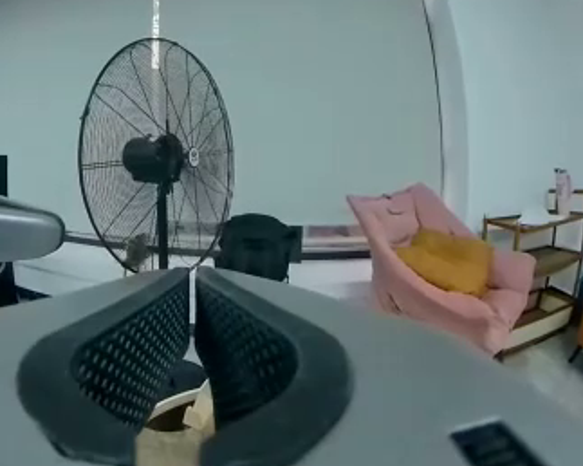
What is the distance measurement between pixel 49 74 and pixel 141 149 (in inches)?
54.12

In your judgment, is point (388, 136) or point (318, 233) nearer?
point (388, 136)

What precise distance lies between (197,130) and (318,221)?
99.9 centimetres

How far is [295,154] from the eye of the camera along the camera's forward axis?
1523mm

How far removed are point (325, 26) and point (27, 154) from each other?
7.168 feet

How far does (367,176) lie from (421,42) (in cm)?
89.4

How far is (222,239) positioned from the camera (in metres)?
1.505

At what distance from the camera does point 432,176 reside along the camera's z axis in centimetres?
166.4

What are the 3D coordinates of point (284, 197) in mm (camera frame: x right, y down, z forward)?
(-37, -195, 1585)

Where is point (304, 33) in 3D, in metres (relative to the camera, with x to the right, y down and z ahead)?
(0.145, -1.105, 1.329)

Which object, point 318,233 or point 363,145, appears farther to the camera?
point 318,233

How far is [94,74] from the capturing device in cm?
118.2

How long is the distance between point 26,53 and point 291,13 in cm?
193.8

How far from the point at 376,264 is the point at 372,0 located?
4.860 feet

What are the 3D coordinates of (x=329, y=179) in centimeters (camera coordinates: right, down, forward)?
(22.0, -29.1, 159.1)

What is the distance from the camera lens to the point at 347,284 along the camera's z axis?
156.2 cm

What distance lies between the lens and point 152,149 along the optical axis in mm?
749

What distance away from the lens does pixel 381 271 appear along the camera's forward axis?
116.3cm

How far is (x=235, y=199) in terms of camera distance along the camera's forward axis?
1.553m

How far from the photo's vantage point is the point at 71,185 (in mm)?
1376

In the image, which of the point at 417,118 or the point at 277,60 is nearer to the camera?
the point at 277,60
